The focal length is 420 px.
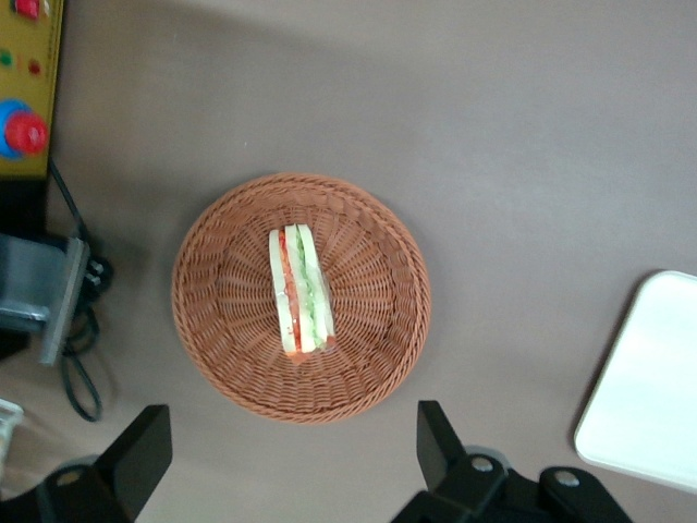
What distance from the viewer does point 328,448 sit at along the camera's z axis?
1.884ft

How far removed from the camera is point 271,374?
53.7 centimetres

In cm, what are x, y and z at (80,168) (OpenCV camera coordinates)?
(-33.1, -12.0, 51.1)

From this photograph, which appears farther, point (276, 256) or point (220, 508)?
point (220, 508)

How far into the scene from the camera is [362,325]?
1.710 feet

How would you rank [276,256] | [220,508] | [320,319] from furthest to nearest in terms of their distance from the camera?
[220,508] > [276,256] > [320,319]

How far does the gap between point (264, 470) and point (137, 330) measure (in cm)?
25.7

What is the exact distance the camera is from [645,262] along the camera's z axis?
50.1 cm

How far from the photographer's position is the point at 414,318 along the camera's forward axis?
0.48 metres

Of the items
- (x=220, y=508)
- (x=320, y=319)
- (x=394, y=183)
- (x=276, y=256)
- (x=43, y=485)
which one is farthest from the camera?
(x=220, y=508)

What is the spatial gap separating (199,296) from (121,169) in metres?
0.18

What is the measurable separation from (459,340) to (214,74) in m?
0.43

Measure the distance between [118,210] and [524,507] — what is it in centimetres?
54.9

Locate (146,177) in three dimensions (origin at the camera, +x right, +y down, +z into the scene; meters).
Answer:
(-0.248, -0.109, 0.509)

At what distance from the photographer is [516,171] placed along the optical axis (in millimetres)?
488

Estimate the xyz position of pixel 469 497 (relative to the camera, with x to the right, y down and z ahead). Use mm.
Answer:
(26, 51, 93)

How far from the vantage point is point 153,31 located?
475 mm

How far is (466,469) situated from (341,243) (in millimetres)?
404

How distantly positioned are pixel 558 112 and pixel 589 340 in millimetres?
278

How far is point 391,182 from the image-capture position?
497mm

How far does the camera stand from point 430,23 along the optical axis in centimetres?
46.0

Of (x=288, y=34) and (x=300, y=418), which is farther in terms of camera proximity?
(x=300, y=418)

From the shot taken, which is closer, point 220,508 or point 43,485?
point 43,485
